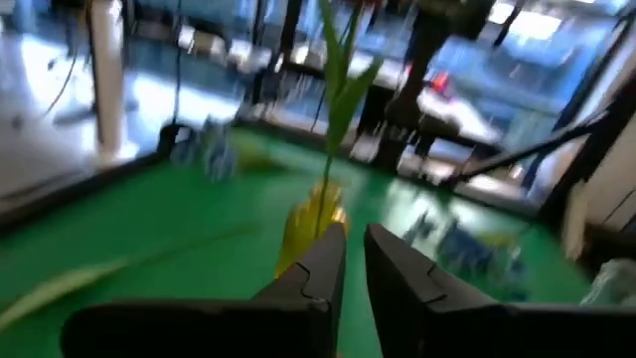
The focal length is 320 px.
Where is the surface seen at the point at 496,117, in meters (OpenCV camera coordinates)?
(1.794, -0.660, 3.274)

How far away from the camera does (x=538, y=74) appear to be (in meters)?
3.032

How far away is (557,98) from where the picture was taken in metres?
3.071

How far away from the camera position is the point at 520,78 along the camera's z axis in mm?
3076

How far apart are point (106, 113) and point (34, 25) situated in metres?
2.131

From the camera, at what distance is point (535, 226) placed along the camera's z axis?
0.700m

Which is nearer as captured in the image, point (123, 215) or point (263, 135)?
point (123, 215)

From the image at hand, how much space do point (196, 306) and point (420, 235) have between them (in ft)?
1.789

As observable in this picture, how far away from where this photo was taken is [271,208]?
52.2cm

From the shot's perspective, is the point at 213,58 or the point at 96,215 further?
the point at 213,58

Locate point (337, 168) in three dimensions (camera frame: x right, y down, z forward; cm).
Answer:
(3.6, -3.0, 71.4)

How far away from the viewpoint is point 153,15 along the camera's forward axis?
8.316 feet

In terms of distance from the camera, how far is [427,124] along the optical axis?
3.350ft

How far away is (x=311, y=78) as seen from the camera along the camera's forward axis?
1.070 metres

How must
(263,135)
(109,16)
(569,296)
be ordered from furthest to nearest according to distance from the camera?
1. (109,16)
2. (263,135)
3. (569,296)

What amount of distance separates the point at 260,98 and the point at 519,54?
250.2 cm

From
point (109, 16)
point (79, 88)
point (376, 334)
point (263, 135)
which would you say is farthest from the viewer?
point (79, 88)

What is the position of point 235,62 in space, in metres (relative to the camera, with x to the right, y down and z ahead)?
(-0.553, -0.772, 2.062)

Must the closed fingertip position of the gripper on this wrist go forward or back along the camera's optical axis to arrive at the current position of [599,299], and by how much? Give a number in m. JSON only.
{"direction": "forward", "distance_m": 0.191}

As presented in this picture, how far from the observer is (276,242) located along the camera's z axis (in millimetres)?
450

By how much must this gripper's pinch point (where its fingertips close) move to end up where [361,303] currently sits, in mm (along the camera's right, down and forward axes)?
(38, 126, 274)

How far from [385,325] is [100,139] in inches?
103.49

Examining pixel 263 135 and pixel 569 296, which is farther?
pixel 263 135

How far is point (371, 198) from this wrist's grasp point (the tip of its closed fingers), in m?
0.529

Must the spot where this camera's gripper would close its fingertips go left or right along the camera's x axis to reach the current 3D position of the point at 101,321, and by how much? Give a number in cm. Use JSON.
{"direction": "left", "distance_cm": 3.4}

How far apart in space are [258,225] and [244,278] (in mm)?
109

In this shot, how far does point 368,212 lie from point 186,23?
238.8 cm
